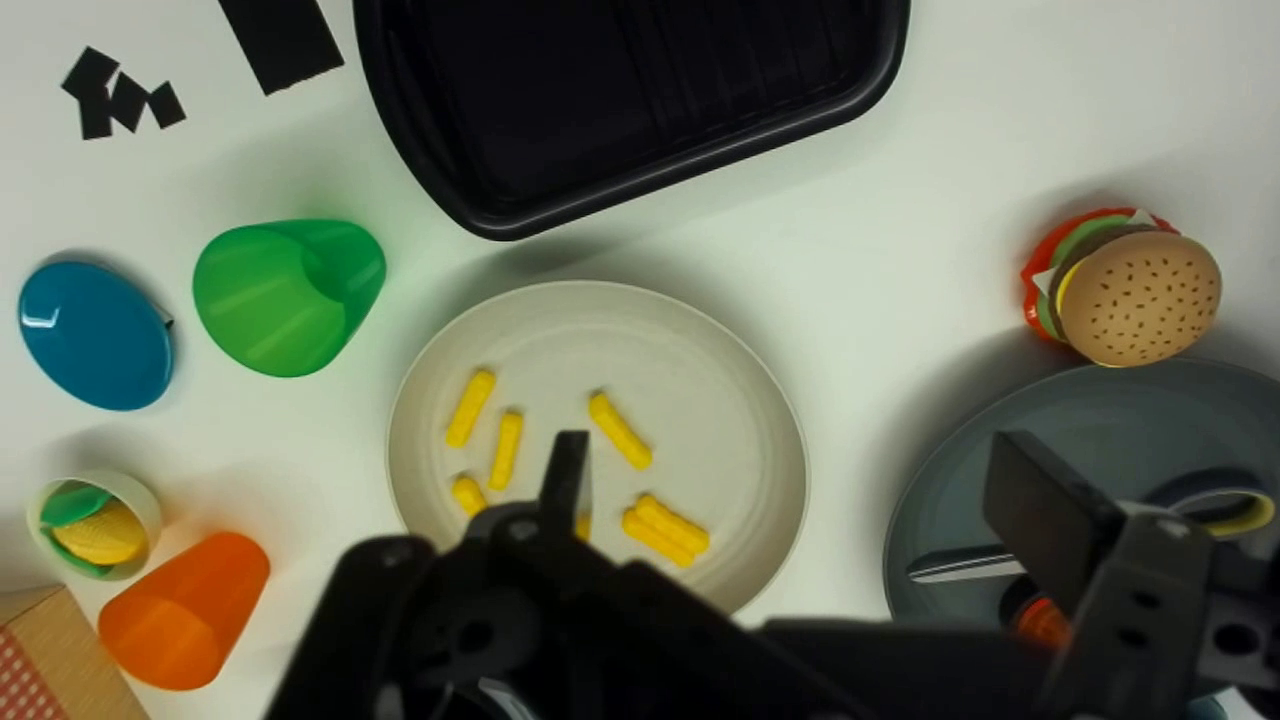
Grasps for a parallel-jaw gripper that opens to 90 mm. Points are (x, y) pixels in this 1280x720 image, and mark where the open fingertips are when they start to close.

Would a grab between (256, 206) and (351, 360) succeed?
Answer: Yes

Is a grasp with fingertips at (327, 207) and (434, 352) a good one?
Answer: No

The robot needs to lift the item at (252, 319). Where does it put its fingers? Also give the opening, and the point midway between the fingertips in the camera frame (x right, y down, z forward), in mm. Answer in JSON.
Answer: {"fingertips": [[242, 213], [348, 362]], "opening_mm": 90, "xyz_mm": [-181, -37, 383]}

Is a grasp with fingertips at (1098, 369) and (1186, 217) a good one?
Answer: Yes

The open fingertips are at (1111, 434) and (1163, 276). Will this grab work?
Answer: No

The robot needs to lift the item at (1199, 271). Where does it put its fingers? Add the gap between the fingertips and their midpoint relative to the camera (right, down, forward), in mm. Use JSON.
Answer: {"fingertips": [[1053, 360], [1182, 207]], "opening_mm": 90, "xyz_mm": [231, -37, 361]}

